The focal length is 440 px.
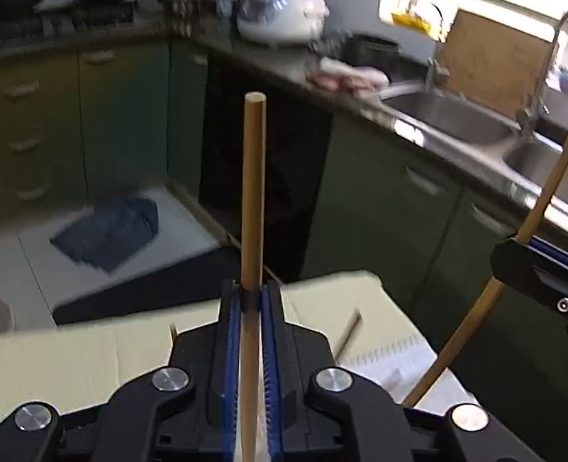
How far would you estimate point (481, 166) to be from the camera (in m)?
0.901

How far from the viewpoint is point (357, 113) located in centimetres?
105.7

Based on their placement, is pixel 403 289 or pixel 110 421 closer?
pixel 110 421

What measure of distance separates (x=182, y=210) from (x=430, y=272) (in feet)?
4.143

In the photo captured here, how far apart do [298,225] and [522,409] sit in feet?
2.857

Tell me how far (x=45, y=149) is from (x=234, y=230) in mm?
825

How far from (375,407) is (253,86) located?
1344 millimetres

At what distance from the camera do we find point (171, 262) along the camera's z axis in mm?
1690

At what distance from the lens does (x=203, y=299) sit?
5.108 ft

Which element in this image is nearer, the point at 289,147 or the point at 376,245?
the point at 376,245

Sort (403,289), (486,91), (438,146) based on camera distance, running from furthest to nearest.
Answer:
(486,91) → (403,289) → (438,146)

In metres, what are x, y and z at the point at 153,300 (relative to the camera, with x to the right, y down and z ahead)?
(-0.464, 0.256, 1.511)

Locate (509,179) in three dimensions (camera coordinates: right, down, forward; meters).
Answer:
(0.499, -0.101, 0.867)

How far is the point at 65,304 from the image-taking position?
1407 mm

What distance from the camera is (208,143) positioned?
164.1 cm

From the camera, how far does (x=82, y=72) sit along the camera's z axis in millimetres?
1432

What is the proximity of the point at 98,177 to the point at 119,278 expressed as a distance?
48.7 cm

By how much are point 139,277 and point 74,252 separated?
0.307 metres

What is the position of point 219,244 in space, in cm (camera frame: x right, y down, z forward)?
(-26.9, 5.7, 181.5)

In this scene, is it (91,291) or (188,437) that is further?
(91,291)

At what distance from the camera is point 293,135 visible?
4.164 ft

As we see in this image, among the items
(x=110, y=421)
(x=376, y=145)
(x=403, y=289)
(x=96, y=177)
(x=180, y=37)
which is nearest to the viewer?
(x=110, y=421)

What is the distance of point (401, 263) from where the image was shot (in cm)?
111.9
